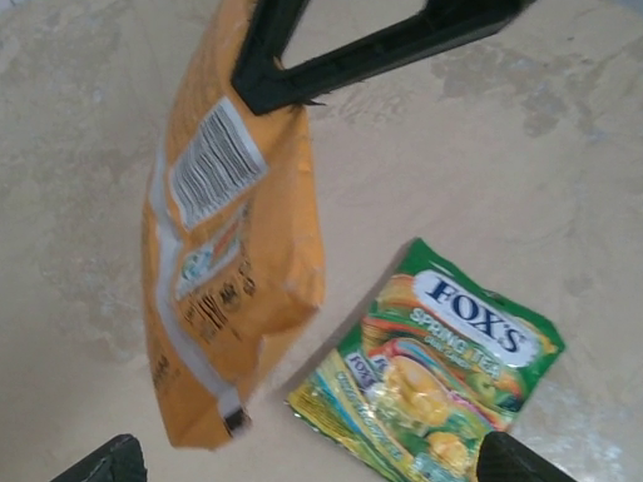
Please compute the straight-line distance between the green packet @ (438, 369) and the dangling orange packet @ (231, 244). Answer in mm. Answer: 227
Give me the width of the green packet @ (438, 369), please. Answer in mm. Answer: 122
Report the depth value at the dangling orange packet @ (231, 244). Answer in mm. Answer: 148
